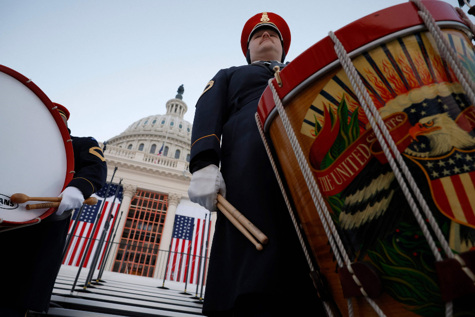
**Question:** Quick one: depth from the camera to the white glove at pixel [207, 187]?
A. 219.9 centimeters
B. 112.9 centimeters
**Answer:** B. 112.9 centimeters

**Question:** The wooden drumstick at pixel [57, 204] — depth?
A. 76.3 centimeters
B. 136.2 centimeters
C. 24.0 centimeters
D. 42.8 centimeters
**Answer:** B. 136.2 centimeters

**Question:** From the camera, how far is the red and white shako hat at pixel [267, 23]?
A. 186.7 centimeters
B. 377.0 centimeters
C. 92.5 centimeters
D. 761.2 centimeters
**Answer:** A. 186.7 centimeters

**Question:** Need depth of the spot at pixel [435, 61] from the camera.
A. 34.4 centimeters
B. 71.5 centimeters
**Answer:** B. 71.5 centimeters

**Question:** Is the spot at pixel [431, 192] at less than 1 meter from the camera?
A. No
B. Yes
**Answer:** B. Yes

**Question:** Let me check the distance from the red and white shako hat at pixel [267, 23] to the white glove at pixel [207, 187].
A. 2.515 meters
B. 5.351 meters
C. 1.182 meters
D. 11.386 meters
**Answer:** C. 1.182 meters

